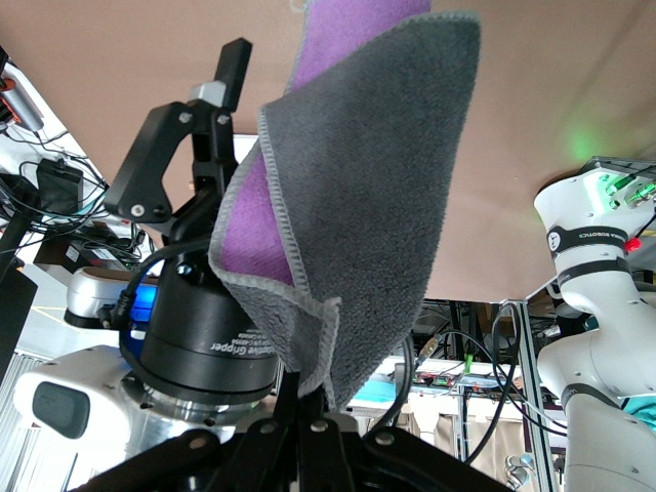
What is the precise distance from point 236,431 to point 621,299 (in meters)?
0.717

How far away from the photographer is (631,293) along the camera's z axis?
2.108ft

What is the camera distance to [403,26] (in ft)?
0.564

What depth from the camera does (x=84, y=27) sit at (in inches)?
21.91

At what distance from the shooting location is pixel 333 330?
138 millimetres

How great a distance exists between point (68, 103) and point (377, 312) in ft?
2.526

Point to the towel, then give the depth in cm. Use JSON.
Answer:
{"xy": [380, 186], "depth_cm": 16.2}

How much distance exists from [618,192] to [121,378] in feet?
2.673

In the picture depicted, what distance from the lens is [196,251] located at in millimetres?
208

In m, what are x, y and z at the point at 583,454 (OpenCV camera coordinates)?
(0.361, 0.295, 0.560)

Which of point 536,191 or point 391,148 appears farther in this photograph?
point 536,191

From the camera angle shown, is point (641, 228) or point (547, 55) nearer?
point (547, 55)

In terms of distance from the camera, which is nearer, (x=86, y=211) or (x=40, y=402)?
(x=40, y=402)

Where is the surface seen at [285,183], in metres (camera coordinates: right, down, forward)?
(-0.018, -0.025, 0.158)

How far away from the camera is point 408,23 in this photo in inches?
6.77

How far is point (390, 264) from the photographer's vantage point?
155 mm

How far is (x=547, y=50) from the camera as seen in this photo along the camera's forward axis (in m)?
0.530

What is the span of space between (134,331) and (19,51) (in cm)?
62.4
